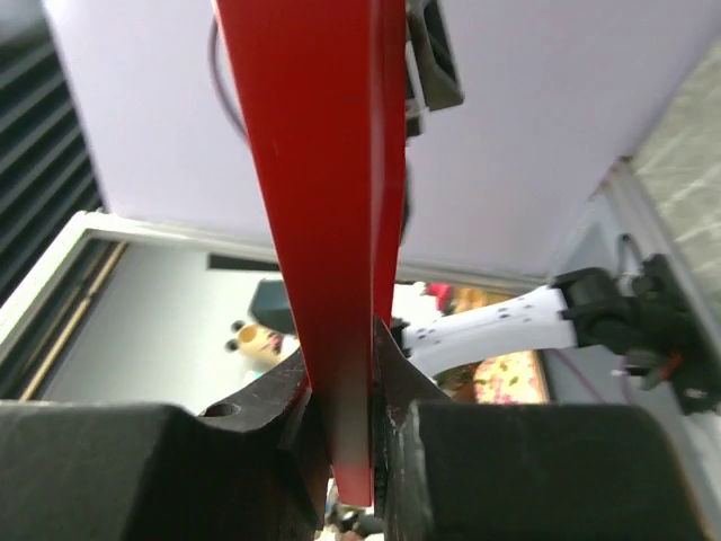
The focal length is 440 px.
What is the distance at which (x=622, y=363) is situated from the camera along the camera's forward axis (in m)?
0.609

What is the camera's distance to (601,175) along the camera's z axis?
28.24 inches

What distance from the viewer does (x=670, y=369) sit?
516mm

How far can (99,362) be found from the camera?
269.0 centimetres

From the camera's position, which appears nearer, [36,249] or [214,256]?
[214,256]

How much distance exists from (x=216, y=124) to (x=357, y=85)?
2.431ft

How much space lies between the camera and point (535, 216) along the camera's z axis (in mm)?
796

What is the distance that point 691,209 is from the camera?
537mm

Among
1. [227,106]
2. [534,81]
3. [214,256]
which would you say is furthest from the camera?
[214,256]

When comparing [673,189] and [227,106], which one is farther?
[227,106]

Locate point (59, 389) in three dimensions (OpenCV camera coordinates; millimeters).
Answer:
(-1830, 716, 2586)

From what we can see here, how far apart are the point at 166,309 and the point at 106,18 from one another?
8.467 feet

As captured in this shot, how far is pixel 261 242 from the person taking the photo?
2.992 ft

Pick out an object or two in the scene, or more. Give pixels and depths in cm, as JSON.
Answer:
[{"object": "lid", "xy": [327, 225], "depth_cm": 6.4}]

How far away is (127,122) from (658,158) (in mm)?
819

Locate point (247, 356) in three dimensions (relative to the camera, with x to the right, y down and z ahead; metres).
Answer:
(-0.729, 0.531, 2.651)

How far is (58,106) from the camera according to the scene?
2706 millimetres

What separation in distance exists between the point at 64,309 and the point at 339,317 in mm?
3250
